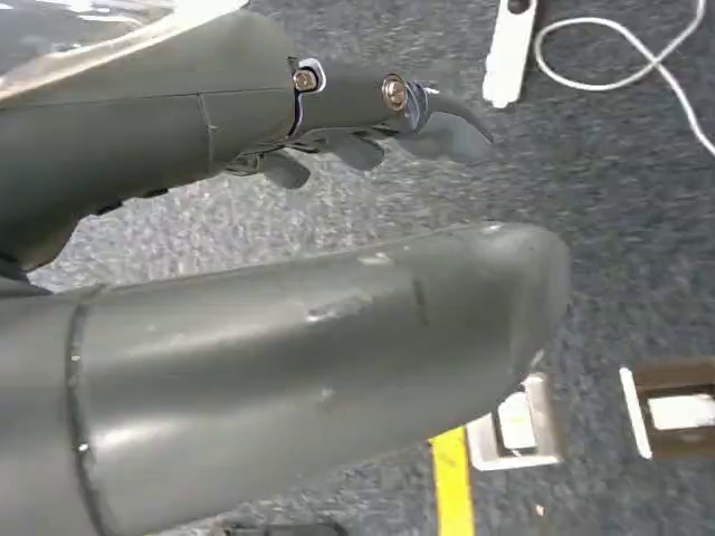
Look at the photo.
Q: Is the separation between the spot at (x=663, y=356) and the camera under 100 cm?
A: yes
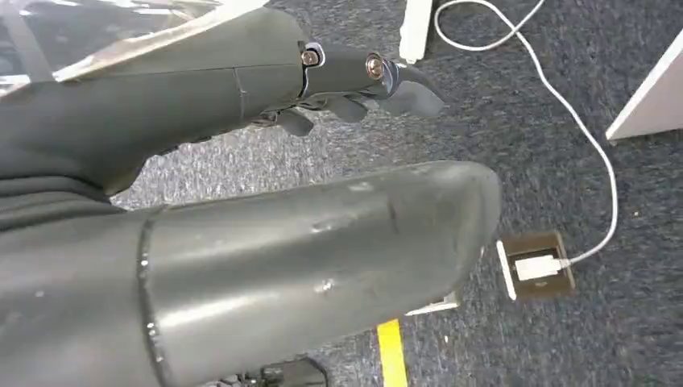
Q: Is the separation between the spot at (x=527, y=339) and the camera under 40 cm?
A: no
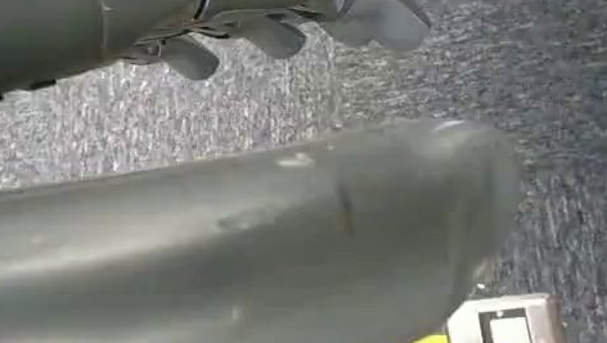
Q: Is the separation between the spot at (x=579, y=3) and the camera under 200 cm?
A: yes
